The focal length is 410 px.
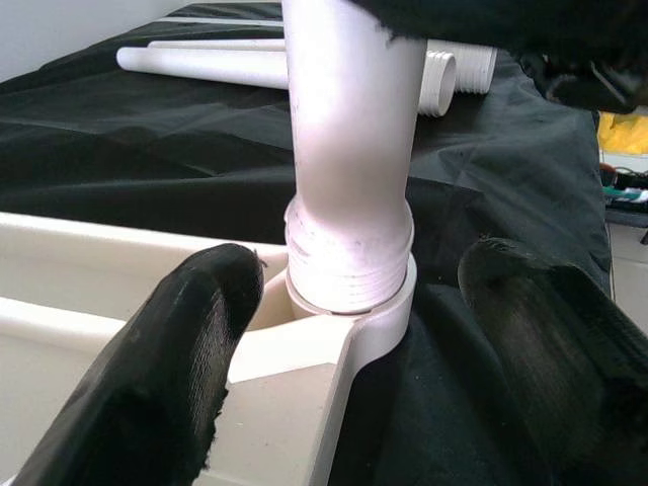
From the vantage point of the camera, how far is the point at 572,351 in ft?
0.209

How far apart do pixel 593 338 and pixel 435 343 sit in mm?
122

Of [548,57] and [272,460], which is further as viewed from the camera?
[272,460]

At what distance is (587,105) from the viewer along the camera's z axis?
8.5 cm

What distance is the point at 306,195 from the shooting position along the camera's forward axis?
13.2cm

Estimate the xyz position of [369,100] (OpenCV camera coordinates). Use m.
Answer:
(0.010, -0.036, 0.103)

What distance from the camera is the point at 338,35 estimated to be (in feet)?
0.298

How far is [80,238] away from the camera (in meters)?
0.212

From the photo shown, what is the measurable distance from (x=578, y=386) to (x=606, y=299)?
17mm

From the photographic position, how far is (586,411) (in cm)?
6.1

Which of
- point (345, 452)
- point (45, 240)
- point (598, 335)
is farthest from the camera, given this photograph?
point (45, 240)

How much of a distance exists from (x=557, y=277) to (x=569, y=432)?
2.6cm

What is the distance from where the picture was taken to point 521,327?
2.95 inches

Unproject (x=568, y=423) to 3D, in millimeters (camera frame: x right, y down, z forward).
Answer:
(39, 29, 65)

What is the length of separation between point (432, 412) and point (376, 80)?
0.125 metres

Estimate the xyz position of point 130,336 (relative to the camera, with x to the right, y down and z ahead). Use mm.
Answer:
(-31, 15, 63)

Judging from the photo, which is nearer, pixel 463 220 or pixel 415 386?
pixel 415 386

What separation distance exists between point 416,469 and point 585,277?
104 millimetres

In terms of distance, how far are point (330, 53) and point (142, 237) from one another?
0.488 feet

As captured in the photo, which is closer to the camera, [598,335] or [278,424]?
[598,335]

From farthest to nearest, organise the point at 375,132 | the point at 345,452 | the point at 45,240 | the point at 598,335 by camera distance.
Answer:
1. the point at 45,240
2. the point at 345,452
3. the point at 375,132
4. the point at 598,335

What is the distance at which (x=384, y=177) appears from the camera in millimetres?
122

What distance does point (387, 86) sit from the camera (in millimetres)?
101
